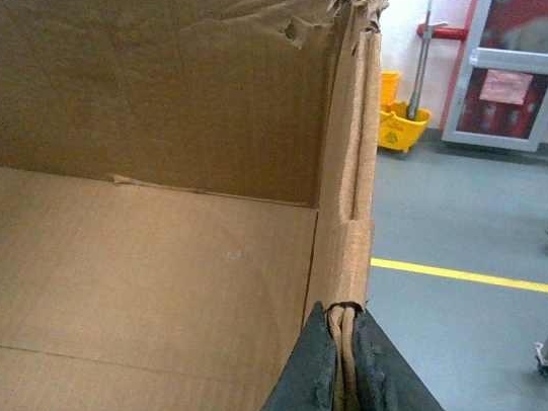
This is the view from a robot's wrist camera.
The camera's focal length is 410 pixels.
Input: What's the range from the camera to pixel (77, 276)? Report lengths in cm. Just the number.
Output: 30.6
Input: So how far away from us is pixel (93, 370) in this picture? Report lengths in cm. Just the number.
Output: 26.2
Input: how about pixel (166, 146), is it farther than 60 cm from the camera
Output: no
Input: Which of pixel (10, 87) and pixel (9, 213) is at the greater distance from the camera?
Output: pixel (9, 213)
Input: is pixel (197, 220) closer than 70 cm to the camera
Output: yes
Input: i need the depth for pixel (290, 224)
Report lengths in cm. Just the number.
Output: 32.8
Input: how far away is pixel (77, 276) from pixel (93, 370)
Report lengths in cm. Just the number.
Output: 7.5
